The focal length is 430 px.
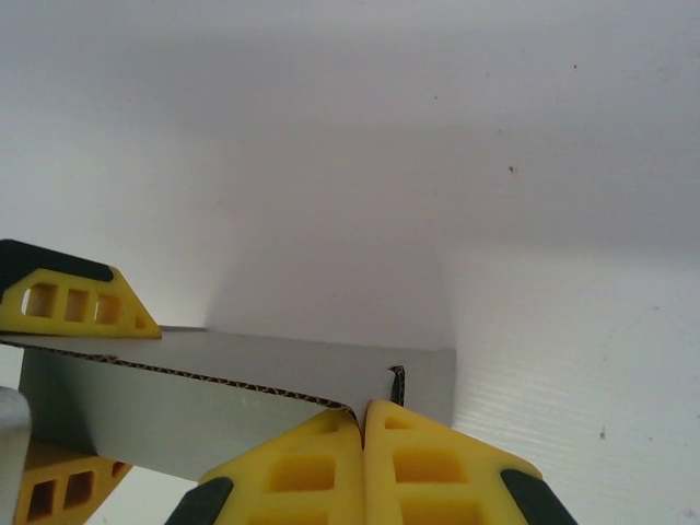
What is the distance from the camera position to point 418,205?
0.220 meters

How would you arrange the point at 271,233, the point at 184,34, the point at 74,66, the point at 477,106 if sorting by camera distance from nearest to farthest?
the point at 477,106
the point at 271,233
the point at 184,34
the point at 74,66

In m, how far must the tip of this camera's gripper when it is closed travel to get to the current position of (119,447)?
0.090

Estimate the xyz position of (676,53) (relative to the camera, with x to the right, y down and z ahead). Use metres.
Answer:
(0.143, -0.092, 0.187)

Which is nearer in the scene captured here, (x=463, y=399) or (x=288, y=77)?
(x=463, y=399)

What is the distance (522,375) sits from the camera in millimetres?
196

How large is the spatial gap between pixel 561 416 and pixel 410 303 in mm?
84

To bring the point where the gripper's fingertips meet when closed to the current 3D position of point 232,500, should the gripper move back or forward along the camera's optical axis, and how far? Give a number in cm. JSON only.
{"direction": "back", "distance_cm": 3.5}

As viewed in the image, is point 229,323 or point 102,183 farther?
point 102,183

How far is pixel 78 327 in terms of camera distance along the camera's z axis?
0.139 m

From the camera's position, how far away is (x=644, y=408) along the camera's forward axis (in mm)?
179

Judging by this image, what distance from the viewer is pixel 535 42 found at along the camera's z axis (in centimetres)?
20.7

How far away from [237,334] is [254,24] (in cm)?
19.1

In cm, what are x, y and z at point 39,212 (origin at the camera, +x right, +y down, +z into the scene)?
(-23.4, -3.7, 31.7)

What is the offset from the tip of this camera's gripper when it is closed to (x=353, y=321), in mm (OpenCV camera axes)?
(0, -4, 132)

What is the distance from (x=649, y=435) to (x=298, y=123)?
0.755ft

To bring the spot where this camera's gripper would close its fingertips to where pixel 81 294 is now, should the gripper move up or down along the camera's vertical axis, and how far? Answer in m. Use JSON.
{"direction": "up", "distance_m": 0.025}

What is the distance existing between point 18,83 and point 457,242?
14.48 inches

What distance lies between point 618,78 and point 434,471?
20.2 cm

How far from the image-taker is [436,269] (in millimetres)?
214

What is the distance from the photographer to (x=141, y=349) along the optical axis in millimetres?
145

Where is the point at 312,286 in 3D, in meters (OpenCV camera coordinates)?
(-0.022, 0.013, 0.235)

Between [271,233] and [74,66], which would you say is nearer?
[271,233]

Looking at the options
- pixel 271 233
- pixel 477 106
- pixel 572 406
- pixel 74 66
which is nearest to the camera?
pixel 572 406

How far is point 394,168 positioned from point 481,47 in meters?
0.075

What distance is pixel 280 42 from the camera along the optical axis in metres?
0.258

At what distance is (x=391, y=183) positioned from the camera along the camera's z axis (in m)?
0.226
